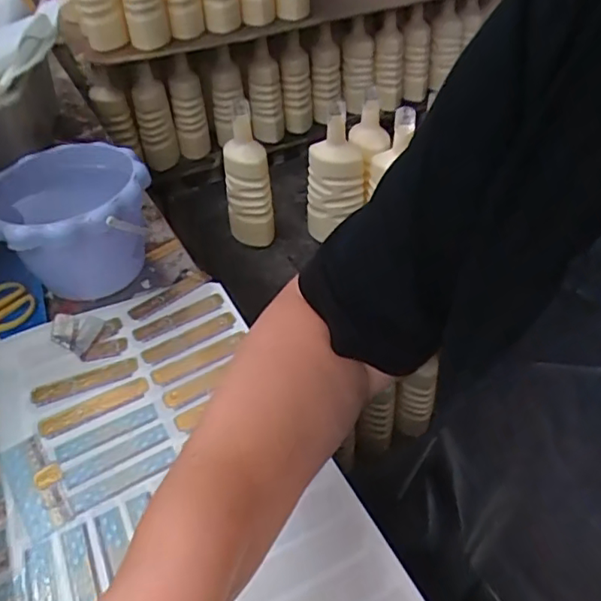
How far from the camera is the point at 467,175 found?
345 millimetres

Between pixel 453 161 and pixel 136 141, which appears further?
pixel 136 141

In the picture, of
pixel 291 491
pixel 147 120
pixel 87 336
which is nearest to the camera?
pixel 291 491

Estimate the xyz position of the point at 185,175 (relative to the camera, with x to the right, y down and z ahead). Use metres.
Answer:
(-0.269, -0.292, 1.327)

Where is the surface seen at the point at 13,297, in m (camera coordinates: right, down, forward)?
(-0.286, -0.003, 0.567)

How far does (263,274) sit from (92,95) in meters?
0.53

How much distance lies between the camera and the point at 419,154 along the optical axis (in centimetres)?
32.7

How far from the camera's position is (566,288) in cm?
24.4

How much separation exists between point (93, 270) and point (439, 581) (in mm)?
403

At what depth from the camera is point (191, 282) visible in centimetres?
59.4

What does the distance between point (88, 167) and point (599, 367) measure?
1.774ft

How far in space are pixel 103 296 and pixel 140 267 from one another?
0.05 m

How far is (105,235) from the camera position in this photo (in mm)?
505

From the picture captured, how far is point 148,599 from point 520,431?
17.6 cm

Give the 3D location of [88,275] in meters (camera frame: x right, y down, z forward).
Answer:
(-0.208, -0.025, 0.557)

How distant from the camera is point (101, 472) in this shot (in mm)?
439

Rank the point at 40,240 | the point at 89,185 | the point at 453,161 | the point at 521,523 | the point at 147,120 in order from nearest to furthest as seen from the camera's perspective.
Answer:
the point at 521,523
the point at 453,161
the point at 40,240
the point at 89,185
the point at 147,120

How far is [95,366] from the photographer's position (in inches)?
20.48

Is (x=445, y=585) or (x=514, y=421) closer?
(x=514, y=421)

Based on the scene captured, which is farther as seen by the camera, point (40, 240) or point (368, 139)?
point (368, 139)

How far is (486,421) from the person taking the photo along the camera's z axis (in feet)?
0.94

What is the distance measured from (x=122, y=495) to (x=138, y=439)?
49 millimetres

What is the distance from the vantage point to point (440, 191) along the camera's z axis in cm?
34.7
